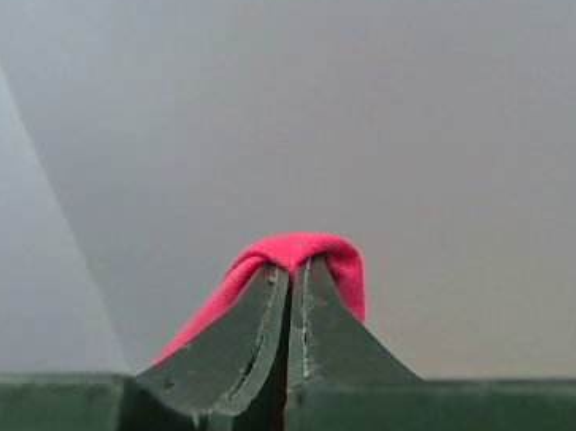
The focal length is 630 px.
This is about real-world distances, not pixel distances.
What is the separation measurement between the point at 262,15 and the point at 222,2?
0.056 metres

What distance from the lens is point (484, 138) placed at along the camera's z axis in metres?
0.705

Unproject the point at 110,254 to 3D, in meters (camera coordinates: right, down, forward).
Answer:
(-0.309, 0.067, 1.113)

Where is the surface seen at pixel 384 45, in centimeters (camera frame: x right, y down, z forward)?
(11.1, -19.5, 70.3)

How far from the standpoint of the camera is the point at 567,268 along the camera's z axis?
29.08 inches

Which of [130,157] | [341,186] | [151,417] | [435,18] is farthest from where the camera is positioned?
[130,157]

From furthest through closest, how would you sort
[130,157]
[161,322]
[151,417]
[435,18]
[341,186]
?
1. [161,322]
2. [130,157]
3. [341,186]
4. [435,18]
5. [151,417]

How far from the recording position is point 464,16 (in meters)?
0.647

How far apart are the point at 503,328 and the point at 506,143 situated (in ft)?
0.875

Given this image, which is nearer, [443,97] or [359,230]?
[443,97]

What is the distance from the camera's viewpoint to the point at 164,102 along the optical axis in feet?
2.917

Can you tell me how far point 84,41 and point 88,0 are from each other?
64mm

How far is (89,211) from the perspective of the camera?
1079mm

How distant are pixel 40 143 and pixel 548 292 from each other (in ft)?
2.650

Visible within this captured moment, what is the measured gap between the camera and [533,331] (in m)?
0.805

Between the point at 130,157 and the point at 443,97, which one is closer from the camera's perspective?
the point at 443,97

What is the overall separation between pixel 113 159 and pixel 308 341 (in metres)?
0.948

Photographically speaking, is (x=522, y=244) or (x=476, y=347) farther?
(x=476, y=347)

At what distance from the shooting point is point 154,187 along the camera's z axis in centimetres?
98.3

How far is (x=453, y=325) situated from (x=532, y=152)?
28.4 centimetres

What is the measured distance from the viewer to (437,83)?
0.697 metres

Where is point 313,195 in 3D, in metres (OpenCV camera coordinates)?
(0.035, -0.028, 0.856)

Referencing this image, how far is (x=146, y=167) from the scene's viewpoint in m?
0.969
